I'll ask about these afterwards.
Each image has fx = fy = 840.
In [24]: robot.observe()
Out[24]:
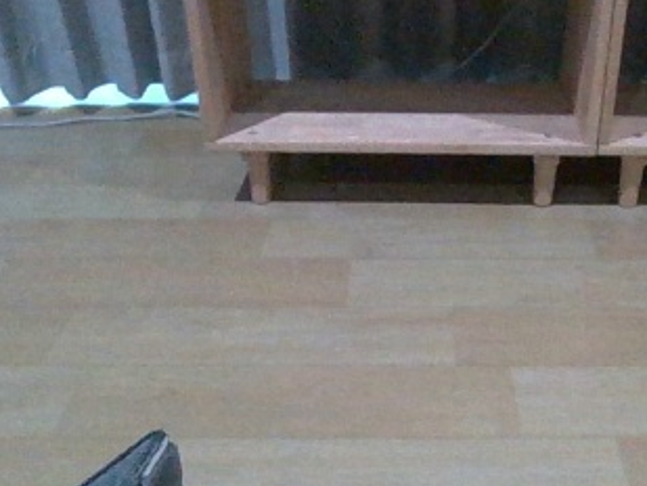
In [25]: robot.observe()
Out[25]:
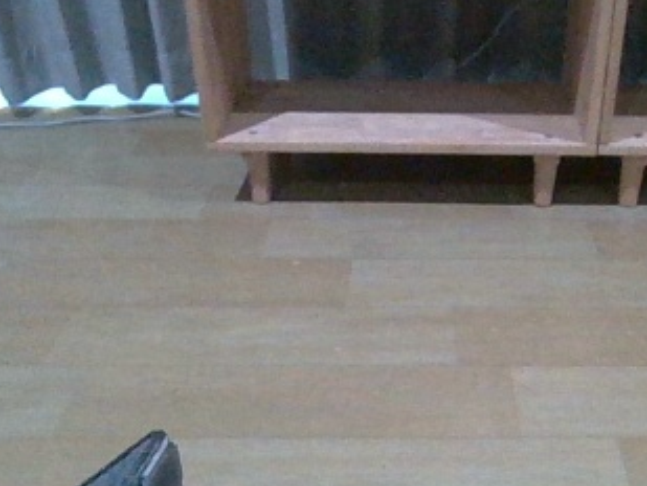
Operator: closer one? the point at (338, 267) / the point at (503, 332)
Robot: The point at (503, 332).
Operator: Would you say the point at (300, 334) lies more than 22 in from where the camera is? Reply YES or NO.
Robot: YES.
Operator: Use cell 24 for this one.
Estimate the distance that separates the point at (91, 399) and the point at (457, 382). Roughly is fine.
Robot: 16 in.
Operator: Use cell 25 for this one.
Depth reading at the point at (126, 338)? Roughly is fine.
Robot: 41 in.
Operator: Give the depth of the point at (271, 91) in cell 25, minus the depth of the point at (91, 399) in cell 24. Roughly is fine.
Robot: 23 in.
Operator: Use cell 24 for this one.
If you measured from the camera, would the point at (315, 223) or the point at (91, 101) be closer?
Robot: The point at (315, 223).
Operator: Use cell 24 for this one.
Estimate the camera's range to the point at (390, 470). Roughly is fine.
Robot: 32 in.
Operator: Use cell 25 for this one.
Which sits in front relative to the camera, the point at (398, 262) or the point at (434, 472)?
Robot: The point at (434, 472).
